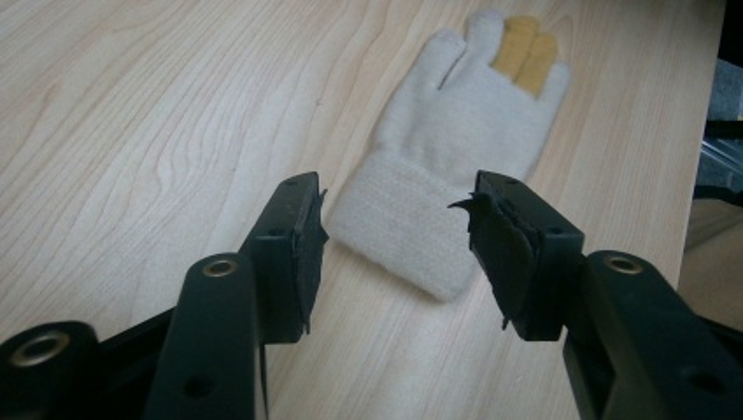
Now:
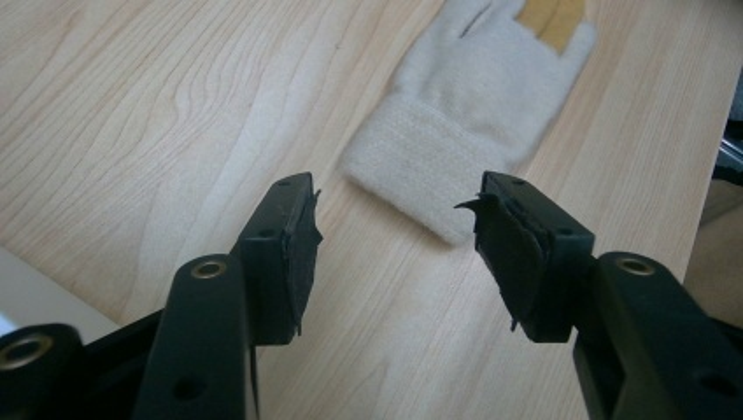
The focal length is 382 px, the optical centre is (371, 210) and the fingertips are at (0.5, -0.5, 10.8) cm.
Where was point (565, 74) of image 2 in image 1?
[543, 117]
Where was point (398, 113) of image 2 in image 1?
[382, 172]
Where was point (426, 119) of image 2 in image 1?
[410, 177]
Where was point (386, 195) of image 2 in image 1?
[375, 257]
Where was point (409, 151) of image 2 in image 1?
[395, 210]
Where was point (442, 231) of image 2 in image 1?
[433, 290]
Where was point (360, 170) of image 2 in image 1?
[347, 234]
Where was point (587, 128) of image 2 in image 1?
[569, 167]
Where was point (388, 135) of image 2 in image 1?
[373, 195]
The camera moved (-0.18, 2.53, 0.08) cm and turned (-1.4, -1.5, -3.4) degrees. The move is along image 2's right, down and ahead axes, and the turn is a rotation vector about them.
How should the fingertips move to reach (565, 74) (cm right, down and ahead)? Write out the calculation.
Same point in image 1: (543, 117)
Lens distortion: small
With the camera's turn undone = (543, 117) rotated by (1.4, 1.5, 3.4) degrees = (562, 117)
Parallax in y = 117 - 74 = 43 px
Pixels from centre = 117 - 210 = -93 px
Depth = (focal length × move down - pixels from centre × move ahead) / parallax = (382 × 2.53 - (-93) × 0.08) / 43 = (966.46 - (-7.44)) / 43 = 973.9 / 43 = 22.6 cm
Right of the camera = (x - centre x) × depth / focal length = (565 - 371) × 22.6 / 382 = 11.5 cm
Down from the camera = (y - centre y) × depth / focal length = (74 - 210) × 22.6 / 382 = -8.0 cm
From the fingertips = (right, down, depth) - fingertips = (11.5, -8.0, 22.6) - (0.5, -0.5, 10.8) = (11.0, -7.5, 11.8) cm
Would the fingertips close on that exact spot? no
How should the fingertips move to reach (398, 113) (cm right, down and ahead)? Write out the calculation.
Same point in image 1: (382, 172)
Lens distortion: small
With the camera's turn undone = (382, 172) rotated by (1.4, 1.5, 3.4) degrees = (395, 164)
Parallax in y = 164 - 113 = 51 px
Pixels from centre = 164 - 210 = -46 px
Depth = (focal length × move down - pixels from centre × move ahead) / parallax = (382 × 2.53 - (-46) × 0.08) / 51 = (966.46 - (-3.68)) / 51 = 970.14 / 51 = 19.0 cm
Right of the camera = (x - centre x) × depth / focal length = (398 - 371) × 19.0 / 382 = 1.3 cm
Down from the camera = (y - centre y) × depth / focal length = (113 - 210) × 19.0 / 382 = -4.8 cm
From the fingertips = (right, down, depth) - fingertips = (1.3, -4.8, 19.0) - (0.5, -0.5, 10.8) = (0.8, -4.3, 8.2) cm
Would the fingertips close on that exact spot? no
